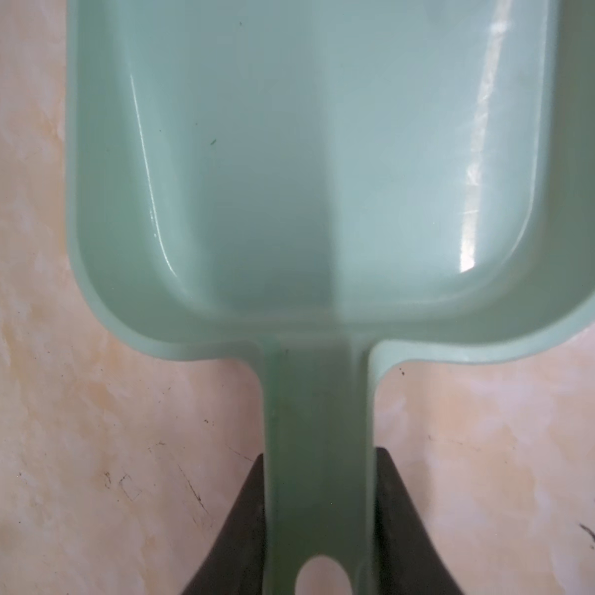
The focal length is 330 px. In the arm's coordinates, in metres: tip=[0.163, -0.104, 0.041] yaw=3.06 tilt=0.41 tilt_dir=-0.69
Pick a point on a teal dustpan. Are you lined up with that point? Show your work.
Teal dustpan: pixel (366, 184)
Going straight down, the gripper lands at: (312, 477)
Gap right in the image: about 0.007 m
Gap up in the image: about 0.076 m
Image right, in the arm's axes = (cos(yaw), sin(yaw)) = (cos(3.06), sin(3.06)) = (-0.997, 0.082)
Image up, in the arm's axes = (-sin(yaw), cos(yaw)) = (-0.082, -0.997)
Move = gap right * image right + gap up * image up = 0.007 * (-0.997, 0.082) + 0.076 * (-0.082, -0.997) = (-0.013, -0.075) m
Goal = tip + move = (0.163, -0.104) + (-0.013, -0.075) = (0.150, -0.179) m
Length of the move = sqrt((-0.013)^2 + (-0.075)^2) = 0.076 m
Lined up (within 0.02 m)? 0.076 >= 0.02, so no
